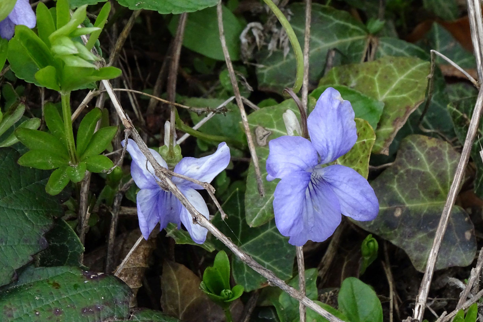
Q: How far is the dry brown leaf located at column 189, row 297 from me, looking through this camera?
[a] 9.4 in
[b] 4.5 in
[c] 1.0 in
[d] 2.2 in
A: [b]
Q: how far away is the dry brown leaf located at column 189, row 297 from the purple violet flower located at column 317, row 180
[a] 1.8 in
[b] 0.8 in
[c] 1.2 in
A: [c]
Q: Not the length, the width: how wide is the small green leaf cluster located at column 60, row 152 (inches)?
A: 0.5 in.
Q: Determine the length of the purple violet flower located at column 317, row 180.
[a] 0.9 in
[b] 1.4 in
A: [a]
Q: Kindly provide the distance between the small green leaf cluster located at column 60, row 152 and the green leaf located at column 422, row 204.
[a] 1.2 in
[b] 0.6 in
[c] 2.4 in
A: [c]
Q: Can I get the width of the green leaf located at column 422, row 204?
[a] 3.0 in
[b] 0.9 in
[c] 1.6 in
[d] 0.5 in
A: [b]
